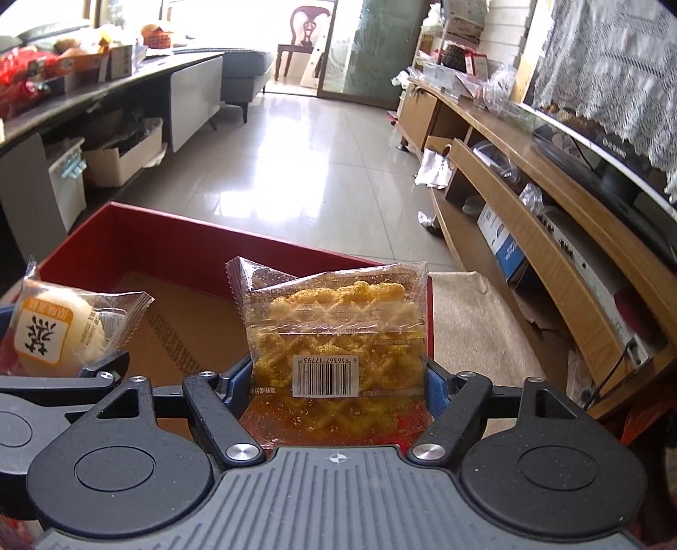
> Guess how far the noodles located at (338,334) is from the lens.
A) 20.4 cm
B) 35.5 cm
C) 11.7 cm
C
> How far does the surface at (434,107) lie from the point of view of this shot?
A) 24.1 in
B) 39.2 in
B
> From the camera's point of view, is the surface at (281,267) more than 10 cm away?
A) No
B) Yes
B
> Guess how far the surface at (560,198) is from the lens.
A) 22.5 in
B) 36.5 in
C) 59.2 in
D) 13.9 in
D
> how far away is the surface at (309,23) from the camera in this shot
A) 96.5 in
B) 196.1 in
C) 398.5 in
A
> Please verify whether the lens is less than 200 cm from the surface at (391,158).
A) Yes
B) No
A
